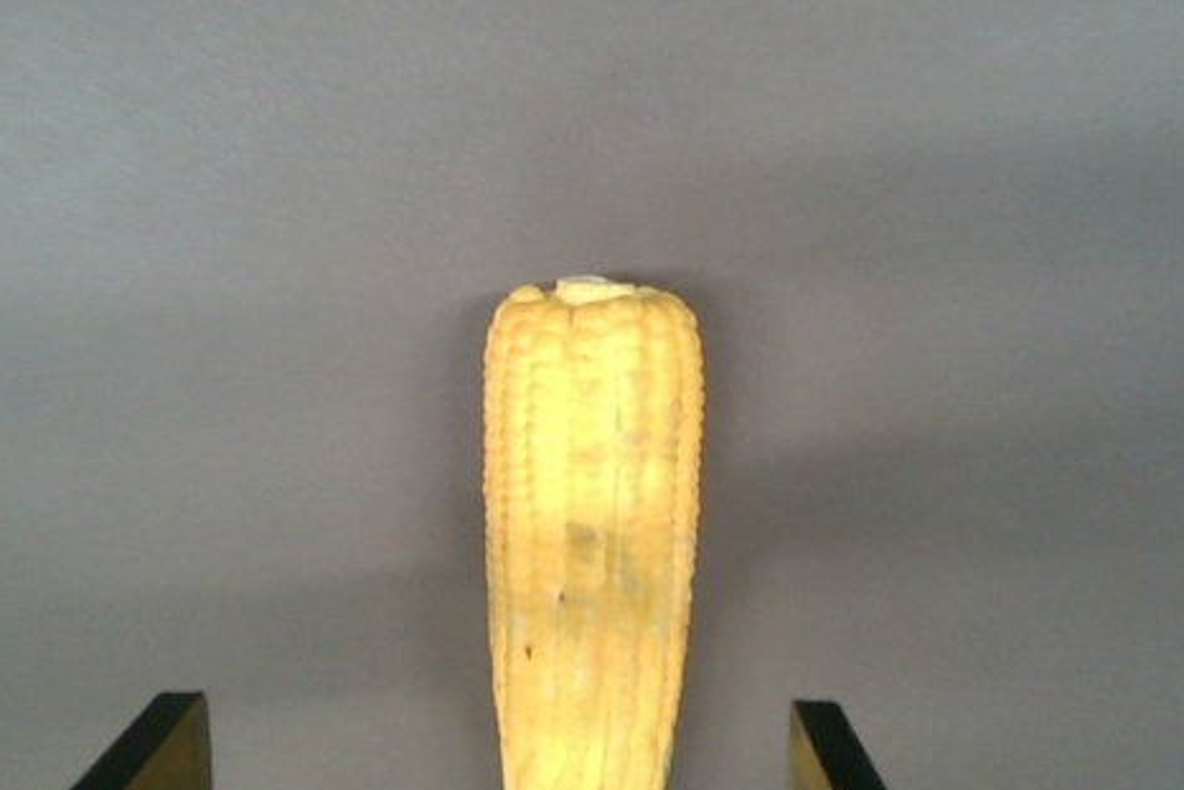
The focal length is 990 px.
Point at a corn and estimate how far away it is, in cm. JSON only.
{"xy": [593, 400], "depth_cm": 21.3}
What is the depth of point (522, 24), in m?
0.241
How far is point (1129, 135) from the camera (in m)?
0.242
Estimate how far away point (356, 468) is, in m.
0.268
